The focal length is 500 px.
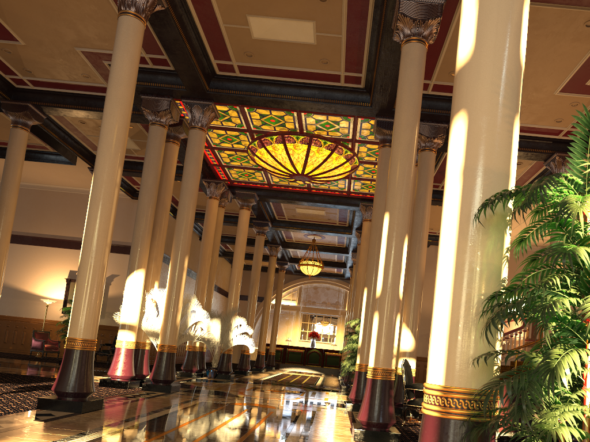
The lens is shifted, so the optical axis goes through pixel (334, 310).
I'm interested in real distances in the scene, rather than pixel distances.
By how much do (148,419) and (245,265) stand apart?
2569cm

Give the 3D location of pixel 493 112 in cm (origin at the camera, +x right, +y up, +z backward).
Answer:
(76, 96, -243)

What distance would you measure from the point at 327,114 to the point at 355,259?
41.5 ft

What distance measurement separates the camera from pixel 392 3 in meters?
6.89

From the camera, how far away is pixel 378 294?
655 centimetres

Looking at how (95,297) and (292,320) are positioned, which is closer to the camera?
(95,297)

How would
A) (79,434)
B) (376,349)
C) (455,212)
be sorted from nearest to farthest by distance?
1. (455,212)
2. (79,434)
3. (376,349)

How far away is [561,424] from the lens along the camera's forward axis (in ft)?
6.43

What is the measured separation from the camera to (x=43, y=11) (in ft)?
27.2

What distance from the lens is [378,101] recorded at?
953 cm

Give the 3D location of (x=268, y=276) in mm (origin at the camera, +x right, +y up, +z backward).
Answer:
(-3092, 1559, -23212)

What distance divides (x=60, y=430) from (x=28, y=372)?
7220 millimetres

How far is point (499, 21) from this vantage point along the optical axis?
2478 mm

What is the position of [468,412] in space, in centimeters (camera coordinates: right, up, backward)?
(62, -47, -229)

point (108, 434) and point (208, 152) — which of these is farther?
point (208, 152)

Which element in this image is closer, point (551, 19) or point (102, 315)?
point (551, 19)

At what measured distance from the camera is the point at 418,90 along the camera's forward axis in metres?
6.74

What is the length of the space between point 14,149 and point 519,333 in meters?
14.0

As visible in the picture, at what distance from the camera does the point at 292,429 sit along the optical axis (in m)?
6.65

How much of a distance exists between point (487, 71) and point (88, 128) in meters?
13.1

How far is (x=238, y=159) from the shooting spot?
1390cm

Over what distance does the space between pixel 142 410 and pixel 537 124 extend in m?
9.29

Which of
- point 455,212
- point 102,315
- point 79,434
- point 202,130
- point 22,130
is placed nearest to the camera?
point 455,212
